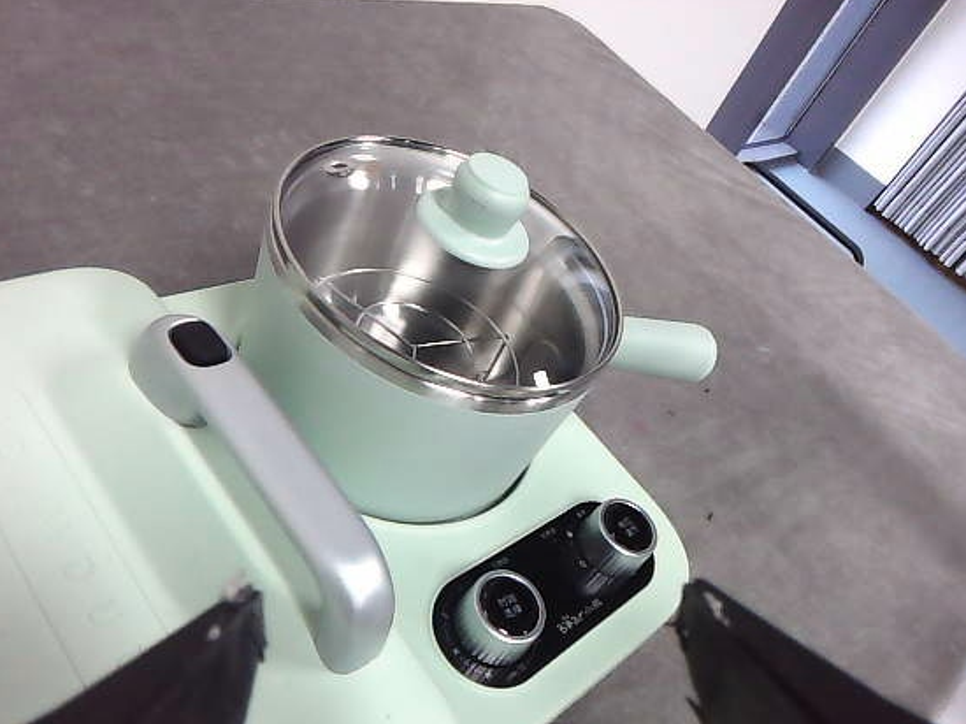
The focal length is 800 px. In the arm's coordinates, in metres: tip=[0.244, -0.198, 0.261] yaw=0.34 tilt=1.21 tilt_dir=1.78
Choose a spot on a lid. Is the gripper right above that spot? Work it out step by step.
Lid: at (427, 259)
Where the gripper would land: below the image
Offset right in the image ~ 0.004 m
Offset up in the image ~ 0.219 m
Image right, in the arm's axes = (cos(yaw), sin(yaw)) = (cos(0.34), sin(0.34)) = (0.943, 0.333)
Image up, in the arm's axes = (-sin(yaw), cos(yaw)) = (-0.333, 0.943)
Move = offset right * image right + offset up * image up = 0.004 * (0.943, 0.333) + 0.219 * (-0.333, 0.943) = (-0.069, 0.208) m
New position = tip + move = (0.244, -0.198) + (-0.069, 0.208) = (0.175, 0.010) m
Distance to move = sqrt((-0.069)**2 + 0.208**2) = 0.219 m
Lined up (within 0.02 m)? 0.219 >= 0.02, so no
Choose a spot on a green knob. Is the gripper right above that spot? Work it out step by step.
Green knob: at (469, 215)
Where the gripper would land: below the image
Offset right in the image ~ 0.013 m
Offset up in the image ~ 0.211 m
Image right, in the arm's axes = (cos(yaw), sin(yaw)) = (cos(0.34), sin(0.34)) = (0.943, 0.333)
Image up, in the arm's axes = (-sin(yaw), cos(yaw)) = (-0.333, 0.943)
Move = offset right * image right + offset up * image up = 0.013 * (0.943, 0.333) + 0.211 * (-0.333, 0.943) = (-0.058, 0.203) m
New position = tip + move = (0.244, -0.198) + (-0.058, 0.203) = (0.186, 0.005) m
Distance to move = sqrt((-0.058)**2 + 0.203**2) = 0.211 m
Lined up (within 0.02 m)? 0.211 >= 0.02, so no
